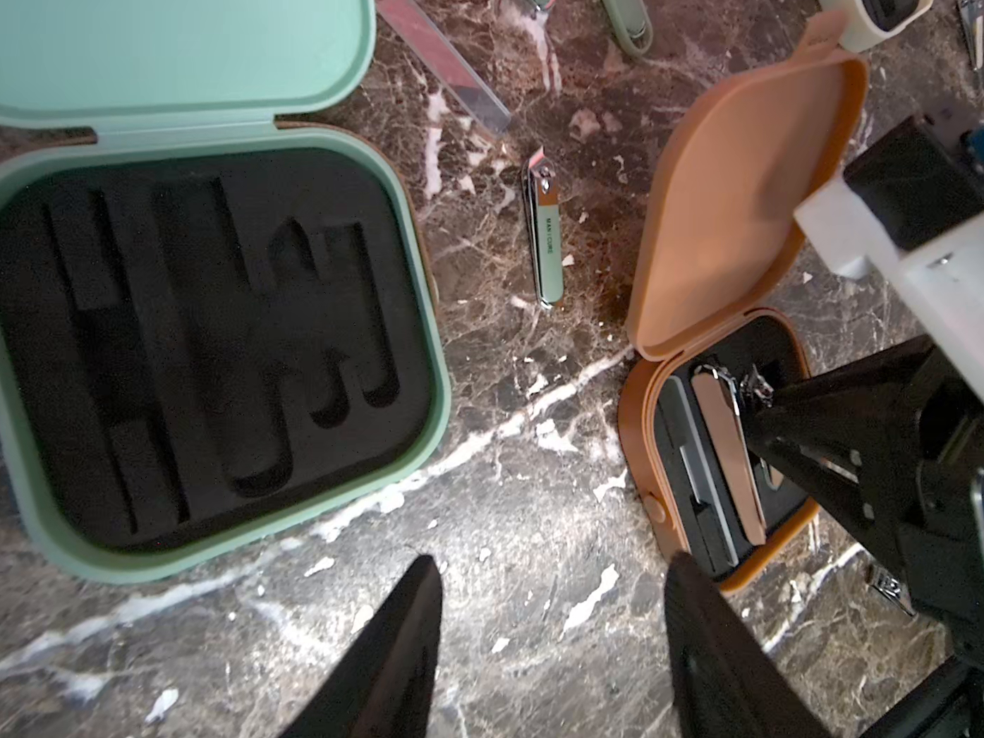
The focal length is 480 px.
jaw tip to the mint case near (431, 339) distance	8.7 cm
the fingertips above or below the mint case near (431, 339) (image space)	below
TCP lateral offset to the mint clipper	left: 0.2 cm
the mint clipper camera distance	19.2 cm
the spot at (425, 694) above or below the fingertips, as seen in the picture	below
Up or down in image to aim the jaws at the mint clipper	up
